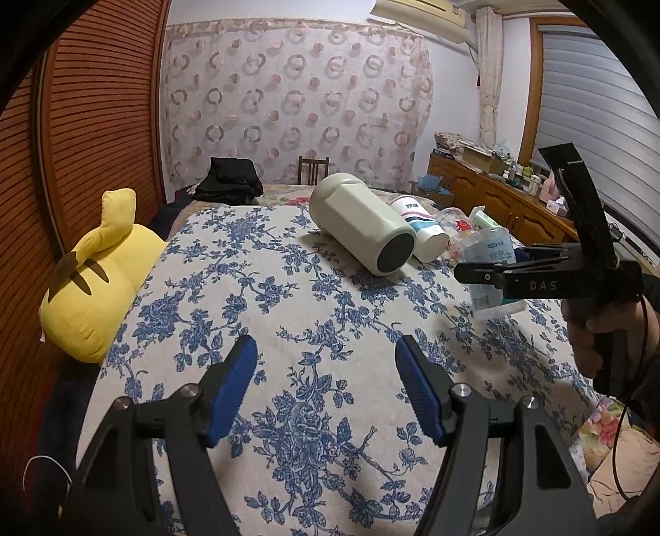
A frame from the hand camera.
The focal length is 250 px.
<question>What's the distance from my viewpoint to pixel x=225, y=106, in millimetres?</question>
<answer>Roughly 1521 millimetres.</answer>
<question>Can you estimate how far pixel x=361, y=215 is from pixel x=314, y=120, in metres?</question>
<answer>About 1.869 metres apart.</answer>
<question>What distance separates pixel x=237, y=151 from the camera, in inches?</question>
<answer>Around 69.4 inches.</answer>
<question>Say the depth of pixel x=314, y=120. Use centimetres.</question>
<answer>Roughly 173.7 centimetres.</answer>
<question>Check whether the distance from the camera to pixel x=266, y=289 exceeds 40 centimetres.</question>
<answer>no</answer>
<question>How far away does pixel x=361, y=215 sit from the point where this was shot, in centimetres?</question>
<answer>Estimated at 26.8 centimetres.</answer>
